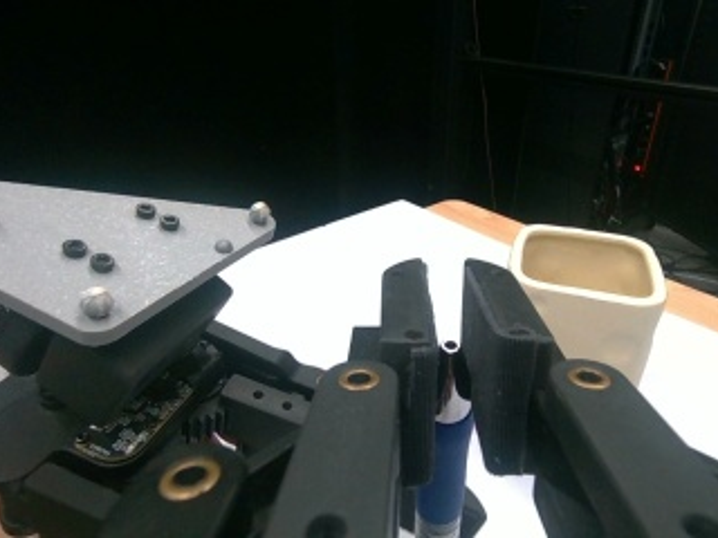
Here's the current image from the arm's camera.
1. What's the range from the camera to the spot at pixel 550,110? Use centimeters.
137 cm
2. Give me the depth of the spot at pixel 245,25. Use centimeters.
107 cm
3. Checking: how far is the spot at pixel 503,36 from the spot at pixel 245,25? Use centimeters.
69 cm
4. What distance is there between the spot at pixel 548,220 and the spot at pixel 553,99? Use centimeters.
38 cm
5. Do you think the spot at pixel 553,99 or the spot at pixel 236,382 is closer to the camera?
the spot at pixel 236,382
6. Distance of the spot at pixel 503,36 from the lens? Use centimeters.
130 cm
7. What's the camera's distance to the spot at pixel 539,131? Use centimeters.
140 cm
